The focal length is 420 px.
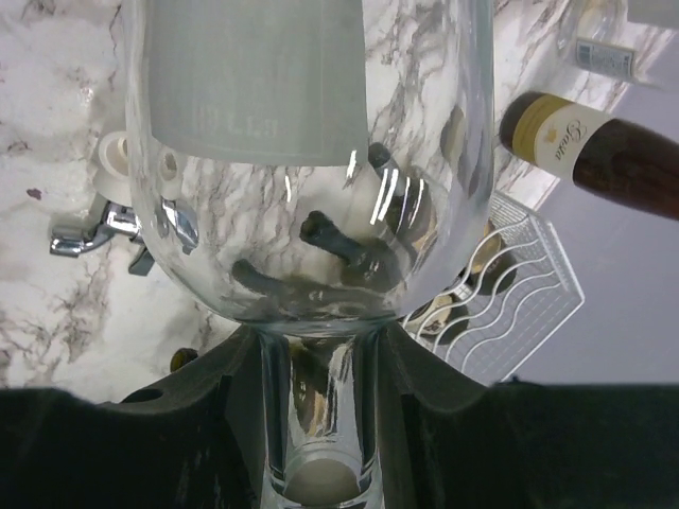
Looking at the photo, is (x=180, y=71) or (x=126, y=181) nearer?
(x=180, y=71)

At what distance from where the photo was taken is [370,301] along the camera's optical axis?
105 mm

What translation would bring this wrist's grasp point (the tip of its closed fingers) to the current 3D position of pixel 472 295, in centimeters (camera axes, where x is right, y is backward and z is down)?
(16.9, -37.3, 2.8)

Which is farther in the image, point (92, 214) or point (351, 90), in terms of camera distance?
point (92, 214)

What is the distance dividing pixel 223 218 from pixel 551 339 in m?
0.593

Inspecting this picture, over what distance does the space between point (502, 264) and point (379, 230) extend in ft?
1.423

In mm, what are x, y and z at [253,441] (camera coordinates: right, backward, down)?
(-21, -98, 44)

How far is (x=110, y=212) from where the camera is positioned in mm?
300

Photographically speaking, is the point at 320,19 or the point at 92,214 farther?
the point at 92,214

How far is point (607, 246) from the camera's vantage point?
0.554 meters

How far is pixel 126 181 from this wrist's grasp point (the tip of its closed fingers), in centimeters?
19.5

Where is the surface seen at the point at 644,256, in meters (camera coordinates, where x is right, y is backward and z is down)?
(0.383, -0.521, -0.002)

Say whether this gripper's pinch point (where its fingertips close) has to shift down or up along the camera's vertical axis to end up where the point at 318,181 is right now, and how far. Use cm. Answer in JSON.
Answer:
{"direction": "up", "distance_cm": 3.6}

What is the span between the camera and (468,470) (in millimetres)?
42

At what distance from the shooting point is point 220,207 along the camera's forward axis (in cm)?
9.6

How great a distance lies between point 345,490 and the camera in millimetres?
119

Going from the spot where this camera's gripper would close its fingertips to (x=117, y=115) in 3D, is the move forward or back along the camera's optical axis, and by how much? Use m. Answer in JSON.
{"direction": "forward", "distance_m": 0.139}

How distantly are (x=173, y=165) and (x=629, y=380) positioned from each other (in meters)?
0.588

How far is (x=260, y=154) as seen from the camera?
9.1 centimetres

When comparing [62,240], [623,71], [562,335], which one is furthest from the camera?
[562,335]

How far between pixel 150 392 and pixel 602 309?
1.979 feet

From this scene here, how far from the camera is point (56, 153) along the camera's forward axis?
28.3 centimetres

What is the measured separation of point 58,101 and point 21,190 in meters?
0.069

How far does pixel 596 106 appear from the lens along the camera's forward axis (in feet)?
1.801

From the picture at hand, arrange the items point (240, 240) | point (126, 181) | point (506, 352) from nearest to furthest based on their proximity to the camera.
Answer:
point (240, 240), point (126, 181), point (506, 352)

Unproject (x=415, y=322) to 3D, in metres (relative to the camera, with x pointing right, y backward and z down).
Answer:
(0.084, -0.481, 0.075)

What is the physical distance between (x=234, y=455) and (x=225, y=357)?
0.068ft
